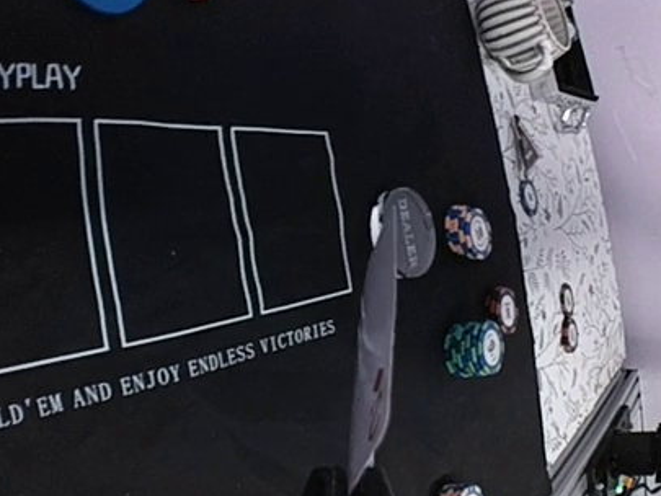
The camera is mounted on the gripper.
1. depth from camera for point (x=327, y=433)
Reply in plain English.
The z-distance from the camera to point (x=327, y=433) is 29.4 cm.
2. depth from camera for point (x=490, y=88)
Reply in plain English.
The z-distance from the camera to point (x=490, y=88) is 51.6 cm.
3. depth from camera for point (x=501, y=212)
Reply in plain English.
The z-distance from the camera to point (x=501, y=212) is 48.8 cm.
